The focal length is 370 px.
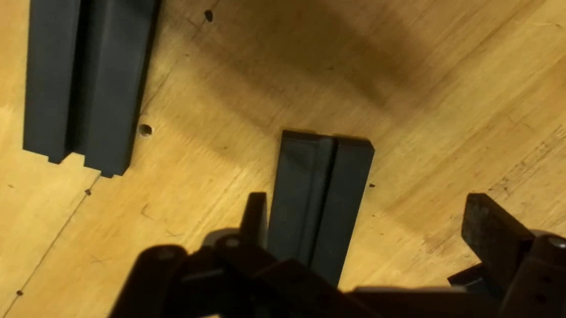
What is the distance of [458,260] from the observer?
1.019 feet

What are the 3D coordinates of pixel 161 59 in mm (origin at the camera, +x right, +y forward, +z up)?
(-77, 237, 63)

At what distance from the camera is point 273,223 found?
288 mm

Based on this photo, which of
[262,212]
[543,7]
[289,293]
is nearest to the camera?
[289,293]

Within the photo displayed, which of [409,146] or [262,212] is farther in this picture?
[409,146]

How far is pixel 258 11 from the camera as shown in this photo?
224 mm

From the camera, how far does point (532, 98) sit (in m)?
0.247

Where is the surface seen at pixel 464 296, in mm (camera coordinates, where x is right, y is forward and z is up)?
(47, 95, -36)

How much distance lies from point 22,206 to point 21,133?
6.2 centimetres

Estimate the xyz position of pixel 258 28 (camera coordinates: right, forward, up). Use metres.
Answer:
(-0.015, 0.228, 0.081)

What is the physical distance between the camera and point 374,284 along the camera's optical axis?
0.323 m

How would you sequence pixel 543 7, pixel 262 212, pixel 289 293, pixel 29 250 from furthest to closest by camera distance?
1. pixel 29 250
2. pixel 543 7
3. pixel 262 212
4. pixel 289 293

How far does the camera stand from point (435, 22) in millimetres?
226

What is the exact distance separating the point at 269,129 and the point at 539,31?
18.5 cm

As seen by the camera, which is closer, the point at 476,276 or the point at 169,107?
the point at 169,107

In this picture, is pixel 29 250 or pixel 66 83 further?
pixel 29 250

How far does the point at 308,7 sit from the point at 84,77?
0.145 metres

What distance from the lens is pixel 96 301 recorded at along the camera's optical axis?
1.095ft

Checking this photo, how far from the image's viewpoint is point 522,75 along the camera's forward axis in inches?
9.45

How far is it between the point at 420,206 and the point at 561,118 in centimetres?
11.4

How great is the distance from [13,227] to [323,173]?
244mm

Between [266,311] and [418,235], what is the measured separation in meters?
0.234

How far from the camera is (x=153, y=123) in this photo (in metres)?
0.257
